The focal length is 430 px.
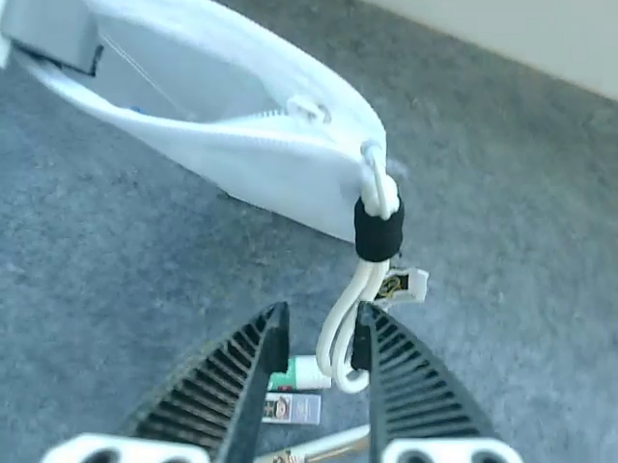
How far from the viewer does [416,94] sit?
1.291 ft

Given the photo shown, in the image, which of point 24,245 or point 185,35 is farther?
point 24,245

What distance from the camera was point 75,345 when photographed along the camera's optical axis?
0.29 meters

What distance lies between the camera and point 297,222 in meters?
0.33

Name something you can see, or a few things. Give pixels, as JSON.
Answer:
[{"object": "zip cord", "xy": [339, 333]}]

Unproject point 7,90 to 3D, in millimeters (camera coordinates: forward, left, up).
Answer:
(385, 277, 126)

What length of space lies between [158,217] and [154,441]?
0.28 metres

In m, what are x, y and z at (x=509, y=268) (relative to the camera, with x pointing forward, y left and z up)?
(0.321, -0.140, -0.027)

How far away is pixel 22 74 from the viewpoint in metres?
0.39

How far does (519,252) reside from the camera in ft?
1.07

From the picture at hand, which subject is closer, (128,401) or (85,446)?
(85,446)

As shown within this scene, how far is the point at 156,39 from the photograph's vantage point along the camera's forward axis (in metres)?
0.14

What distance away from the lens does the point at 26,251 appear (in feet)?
1.04

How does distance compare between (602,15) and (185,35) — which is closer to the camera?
(185,35)

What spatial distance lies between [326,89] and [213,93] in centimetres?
4.8

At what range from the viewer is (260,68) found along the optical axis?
0.428ft

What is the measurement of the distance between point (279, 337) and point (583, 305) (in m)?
0.28

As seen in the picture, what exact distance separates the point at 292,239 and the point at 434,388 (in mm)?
239
